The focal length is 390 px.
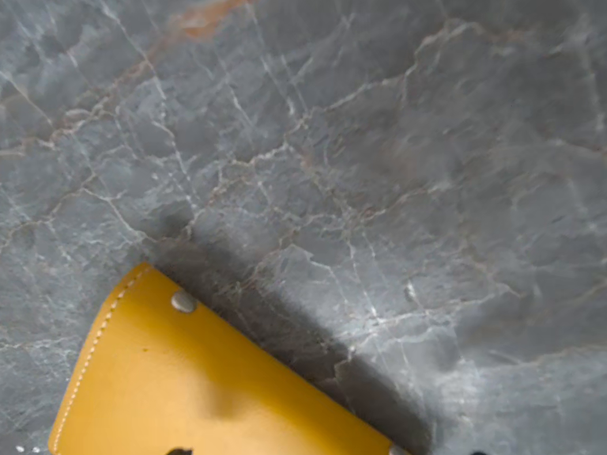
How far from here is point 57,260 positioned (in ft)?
0.415

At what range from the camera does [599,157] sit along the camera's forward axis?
0.084 m

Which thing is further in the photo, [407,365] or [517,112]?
[407,365]

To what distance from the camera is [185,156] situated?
0.107 meters

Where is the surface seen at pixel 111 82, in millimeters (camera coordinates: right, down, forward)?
(-49, -35, 105)

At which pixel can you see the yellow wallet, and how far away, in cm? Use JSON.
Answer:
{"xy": [247, 410], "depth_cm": 10.2}

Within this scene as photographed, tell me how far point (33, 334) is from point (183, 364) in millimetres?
70

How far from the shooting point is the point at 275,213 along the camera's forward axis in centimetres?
10.6

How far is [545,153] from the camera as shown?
0.087m

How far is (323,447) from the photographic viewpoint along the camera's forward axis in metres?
0.102

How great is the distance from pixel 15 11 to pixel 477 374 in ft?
0.498

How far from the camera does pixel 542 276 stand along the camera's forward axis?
0.094 m

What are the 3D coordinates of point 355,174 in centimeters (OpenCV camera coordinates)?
(1.3, -1.2, 9.8)

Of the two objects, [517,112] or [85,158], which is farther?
[85,158]

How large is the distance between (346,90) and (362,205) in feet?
0.087

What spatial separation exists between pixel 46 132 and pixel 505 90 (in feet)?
0.391

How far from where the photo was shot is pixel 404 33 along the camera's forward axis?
0.086 meters
